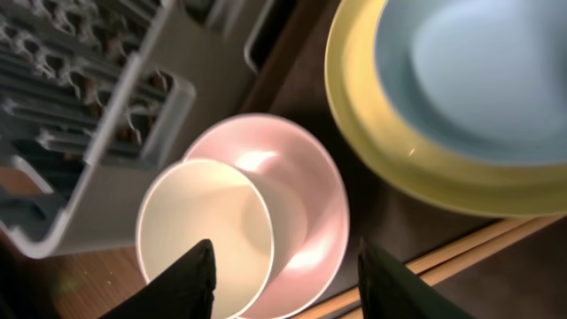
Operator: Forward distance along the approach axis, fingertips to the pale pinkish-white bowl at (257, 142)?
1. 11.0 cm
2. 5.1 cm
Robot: 1.
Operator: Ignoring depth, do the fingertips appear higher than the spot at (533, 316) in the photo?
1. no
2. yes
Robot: 2.
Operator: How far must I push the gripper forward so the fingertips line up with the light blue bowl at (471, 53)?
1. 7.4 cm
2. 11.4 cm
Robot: 2.
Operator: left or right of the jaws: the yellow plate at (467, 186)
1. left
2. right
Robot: 2.
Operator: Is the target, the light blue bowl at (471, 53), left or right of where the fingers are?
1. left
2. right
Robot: 2.
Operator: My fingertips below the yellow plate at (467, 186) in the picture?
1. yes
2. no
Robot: 1.
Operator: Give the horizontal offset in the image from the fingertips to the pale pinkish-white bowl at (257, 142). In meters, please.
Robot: 0.017 m left
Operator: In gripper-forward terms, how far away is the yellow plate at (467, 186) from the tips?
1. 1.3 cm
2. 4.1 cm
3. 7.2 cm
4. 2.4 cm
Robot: 3.
